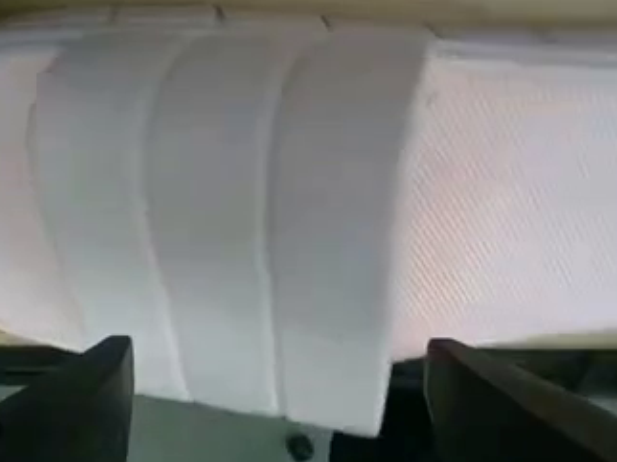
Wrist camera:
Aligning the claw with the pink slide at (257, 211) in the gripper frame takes 0.4 cm to the left and 2.1 cm up.
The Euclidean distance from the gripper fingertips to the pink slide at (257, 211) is 3.1 cm.
